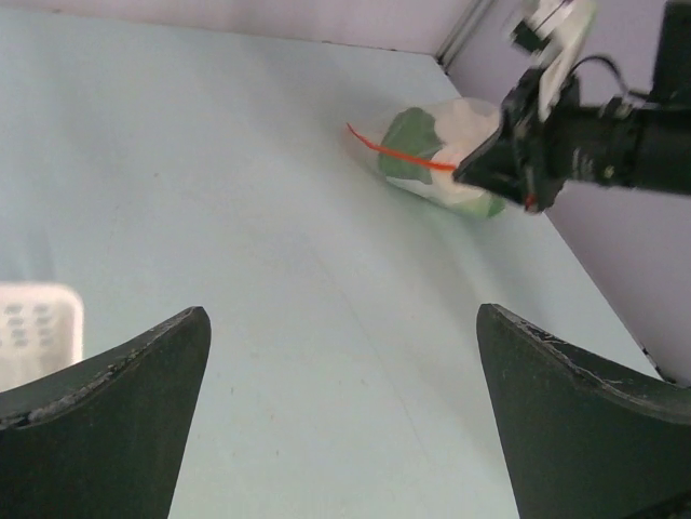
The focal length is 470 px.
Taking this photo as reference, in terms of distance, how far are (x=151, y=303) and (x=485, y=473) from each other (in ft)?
1.153

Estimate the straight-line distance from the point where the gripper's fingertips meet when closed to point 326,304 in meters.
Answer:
0.329

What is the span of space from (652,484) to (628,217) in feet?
2.555

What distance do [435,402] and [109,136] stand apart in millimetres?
429

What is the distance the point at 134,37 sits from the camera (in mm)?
568

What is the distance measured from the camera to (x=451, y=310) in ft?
1.800

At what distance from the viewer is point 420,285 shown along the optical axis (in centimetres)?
54.9

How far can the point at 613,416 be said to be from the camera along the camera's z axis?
2.90 inches

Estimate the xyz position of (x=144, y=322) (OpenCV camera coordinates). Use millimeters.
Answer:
(-169, 53, 388)

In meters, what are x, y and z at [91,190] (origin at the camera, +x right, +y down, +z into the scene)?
(-0.237, -0.064, 0.431)

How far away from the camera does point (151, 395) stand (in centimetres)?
10.6

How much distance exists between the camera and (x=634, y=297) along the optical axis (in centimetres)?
73.9

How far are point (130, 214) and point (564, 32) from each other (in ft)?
1.257

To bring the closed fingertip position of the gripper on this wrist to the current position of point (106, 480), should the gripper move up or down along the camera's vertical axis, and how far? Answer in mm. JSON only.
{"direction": "down", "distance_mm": 22}

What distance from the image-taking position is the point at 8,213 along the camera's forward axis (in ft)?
1.272

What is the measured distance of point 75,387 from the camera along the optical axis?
83mm

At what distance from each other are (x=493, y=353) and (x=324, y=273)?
0.371 metres

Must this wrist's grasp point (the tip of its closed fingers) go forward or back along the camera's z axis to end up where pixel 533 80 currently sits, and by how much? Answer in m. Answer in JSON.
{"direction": "forward", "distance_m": 0.173}

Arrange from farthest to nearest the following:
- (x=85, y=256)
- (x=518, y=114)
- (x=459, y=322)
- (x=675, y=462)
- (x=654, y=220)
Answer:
(x=654, y=220)
(x=459, y=322)
(x=85, y=256)
(x=518, y=114)
(x=675, y=462)

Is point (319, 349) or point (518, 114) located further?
point (319, 349)

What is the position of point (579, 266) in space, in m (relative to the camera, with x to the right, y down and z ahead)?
(0.363, 0.011, 0.717)

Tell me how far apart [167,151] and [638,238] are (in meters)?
0.689

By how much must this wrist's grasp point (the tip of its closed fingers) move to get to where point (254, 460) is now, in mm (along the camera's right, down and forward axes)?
(-71, 140, 218)

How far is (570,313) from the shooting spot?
2.111 ft

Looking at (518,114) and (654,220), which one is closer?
(518,114)

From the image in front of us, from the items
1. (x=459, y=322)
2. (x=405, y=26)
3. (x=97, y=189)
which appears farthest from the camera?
(x=405, y=26)

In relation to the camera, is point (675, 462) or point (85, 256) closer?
point (675, 462)
